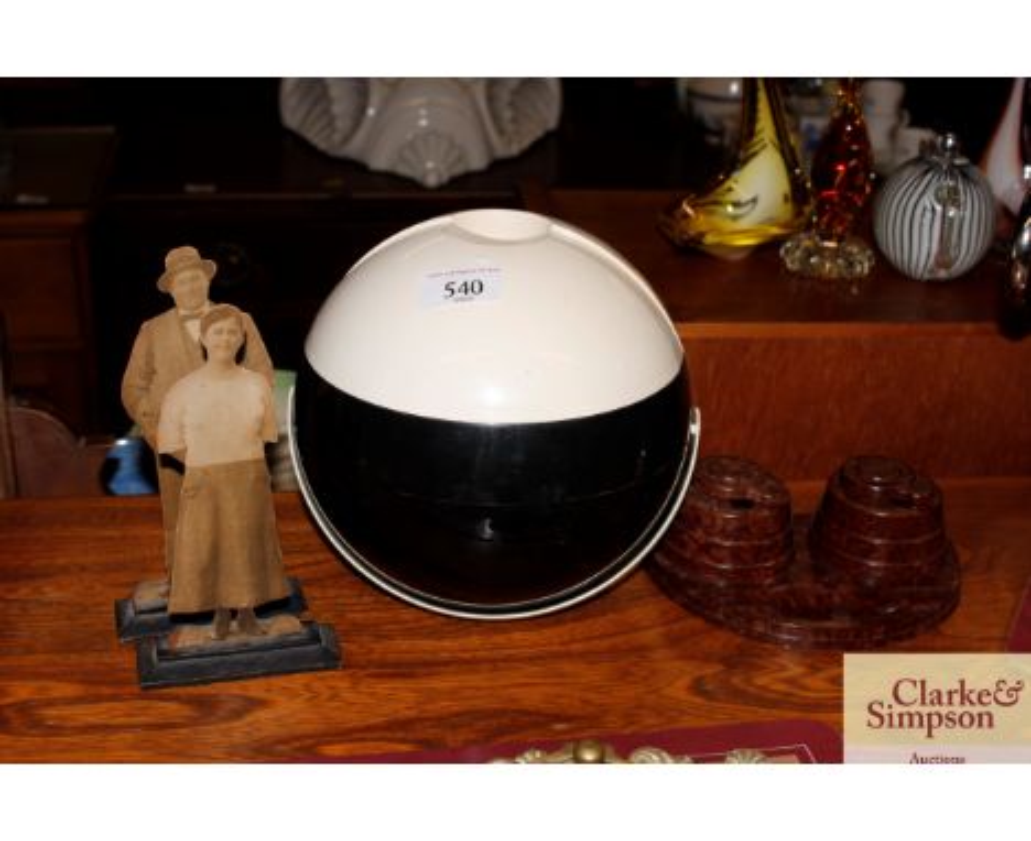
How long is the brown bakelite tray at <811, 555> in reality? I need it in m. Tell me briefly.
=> I'd put the brown bakelite tray at <811, 555> at 0.20 meters.
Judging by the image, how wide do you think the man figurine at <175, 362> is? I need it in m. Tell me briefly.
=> Maybe 0.09 meters.
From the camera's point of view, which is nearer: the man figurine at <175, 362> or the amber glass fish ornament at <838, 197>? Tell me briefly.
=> The man figurine.
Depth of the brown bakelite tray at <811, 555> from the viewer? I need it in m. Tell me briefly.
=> Depth: 1.55 meters.
